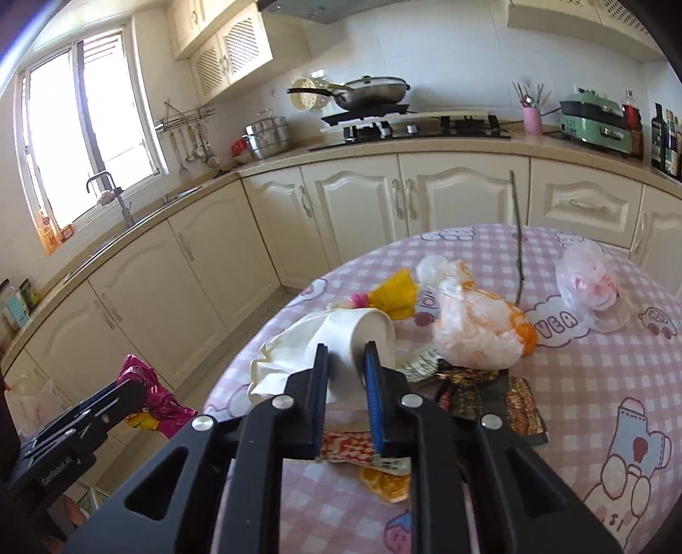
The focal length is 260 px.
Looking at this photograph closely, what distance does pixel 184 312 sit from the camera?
1007mm

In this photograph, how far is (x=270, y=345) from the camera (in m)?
0.165

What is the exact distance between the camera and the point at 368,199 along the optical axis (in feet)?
2.887

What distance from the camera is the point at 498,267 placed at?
259mm

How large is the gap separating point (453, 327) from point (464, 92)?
1240 millimetres

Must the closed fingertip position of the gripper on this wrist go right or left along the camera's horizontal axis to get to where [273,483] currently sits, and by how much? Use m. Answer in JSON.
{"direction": "left", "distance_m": 0.018}

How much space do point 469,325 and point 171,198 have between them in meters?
1.649

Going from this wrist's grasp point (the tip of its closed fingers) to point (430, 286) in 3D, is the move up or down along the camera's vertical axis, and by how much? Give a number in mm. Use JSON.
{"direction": "up", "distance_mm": 36}

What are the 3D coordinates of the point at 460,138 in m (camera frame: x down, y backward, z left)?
(-0.414, -0.604, -0.329)

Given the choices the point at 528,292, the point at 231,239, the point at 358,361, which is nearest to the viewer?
the point at 358,361

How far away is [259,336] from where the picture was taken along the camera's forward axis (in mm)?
260

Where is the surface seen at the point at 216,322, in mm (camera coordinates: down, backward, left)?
(183, -1167, 620)

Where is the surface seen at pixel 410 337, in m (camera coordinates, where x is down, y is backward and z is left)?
(0.045, -0.216, -0.057)

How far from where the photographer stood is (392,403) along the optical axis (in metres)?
0.079

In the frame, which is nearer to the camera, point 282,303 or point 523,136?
point 523,136

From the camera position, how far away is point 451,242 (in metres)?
0.318

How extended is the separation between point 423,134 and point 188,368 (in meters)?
1.367

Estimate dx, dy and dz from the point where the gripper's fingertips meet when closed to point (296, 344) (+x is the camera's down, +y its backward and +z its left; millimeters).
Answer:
(-1, -26, 30)

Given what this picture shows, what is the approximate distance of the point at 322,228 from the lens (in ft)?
3.545

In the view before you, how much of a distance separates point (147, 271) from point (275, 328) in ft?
3.004

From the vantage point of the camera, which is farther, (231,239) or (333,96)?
(231,239)

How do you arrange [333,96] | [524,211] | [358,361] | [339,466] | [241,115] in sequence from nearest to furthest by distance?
[358,361] < [339,466] < [524,211] < [333,96] < [241,115]

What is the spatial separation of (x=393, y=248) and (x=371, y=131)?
2.906 feet

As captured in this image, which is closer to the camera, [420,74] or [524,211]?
[524,211]

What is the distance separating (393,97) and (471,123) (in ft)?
1.064

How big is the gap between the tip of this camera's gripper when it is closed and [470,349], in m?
0.071

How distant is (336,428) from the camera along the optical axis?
0.454 feet
